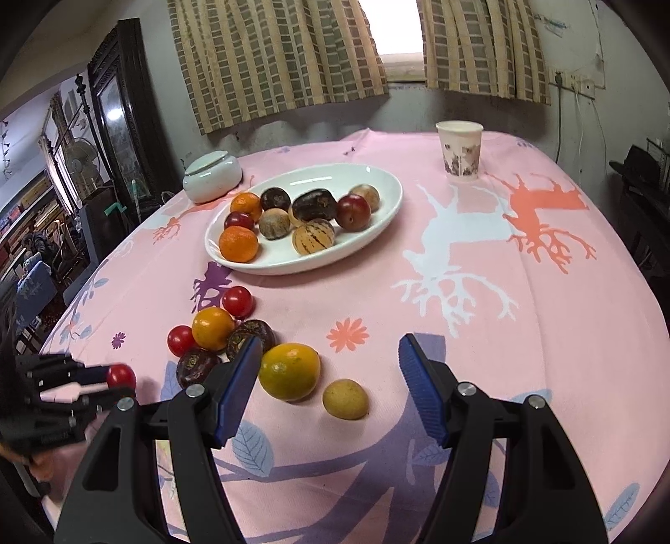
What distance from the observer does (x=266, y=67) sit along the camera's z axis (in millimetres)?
775

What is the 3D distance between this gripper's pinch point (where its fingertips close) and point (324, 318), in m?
0.082

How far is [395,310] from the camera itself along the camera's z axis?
0.656 ft

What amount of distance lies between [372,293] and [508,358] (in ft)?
0.409

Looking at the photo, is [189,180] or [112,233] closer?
[189,180]

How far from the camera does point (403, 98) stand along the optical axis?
0.800 m

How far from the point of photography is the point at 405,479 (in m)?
0.107

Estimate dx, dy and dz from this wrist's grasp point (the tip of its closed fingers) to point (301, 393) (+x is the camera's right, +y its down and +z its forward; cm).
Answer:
(-2.0, 3.9, 1.9)

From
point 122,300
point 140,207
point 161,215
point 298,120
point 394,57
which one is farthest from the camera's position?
point 140,207

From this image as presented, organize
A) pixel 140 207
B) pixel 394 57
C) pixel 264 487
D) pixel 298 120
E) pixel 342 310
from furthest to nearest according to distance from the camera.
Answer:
1. pixel 140 207
2. pixel 298 120
3. pixel 394 57
4. pixel 342 310
5. pixel 264 487

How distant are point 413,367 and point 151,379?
0.780 ft

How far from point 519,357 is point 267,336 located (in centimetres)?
18.5

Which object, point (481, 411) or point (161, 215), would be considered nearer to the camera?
point (481, 411)

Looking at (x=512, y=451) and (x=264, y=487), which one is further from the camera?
(x=264, y=487)

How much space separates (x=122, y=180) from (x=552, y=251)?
6.762 ft

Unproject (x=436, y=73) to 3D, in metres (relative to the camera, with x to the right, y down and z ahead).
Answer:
(0.348, -0.665, 0.608)

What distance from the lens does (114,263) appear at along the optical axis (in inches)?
15.12

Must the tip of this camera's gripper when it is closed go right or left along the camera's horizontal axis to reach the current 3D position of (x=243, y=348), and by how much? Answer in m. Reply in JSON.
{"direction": "left", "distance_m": 0.040}

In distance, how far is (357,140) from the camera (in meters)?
0.544

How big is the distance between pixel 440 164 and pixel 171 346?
451mm

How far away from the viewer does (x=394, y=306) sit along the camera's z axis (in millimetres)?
203

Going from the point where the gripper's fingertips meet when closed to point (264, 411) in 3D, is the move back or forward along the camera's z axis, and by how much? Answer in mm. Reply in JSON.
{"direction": "forward", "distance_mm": 28}

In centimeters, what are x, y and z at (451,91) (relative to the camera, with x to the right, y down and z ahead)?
(44.8, -68.2, 71.2)

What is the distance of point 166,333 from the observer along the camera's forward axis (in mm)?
233

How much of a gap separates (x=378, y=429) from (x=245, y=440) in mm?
89

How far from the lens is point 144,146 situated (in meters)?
1.032

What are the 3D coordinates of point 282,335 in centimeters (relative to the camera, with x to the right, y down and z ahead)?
(-4.1, 5.1, 20.6)
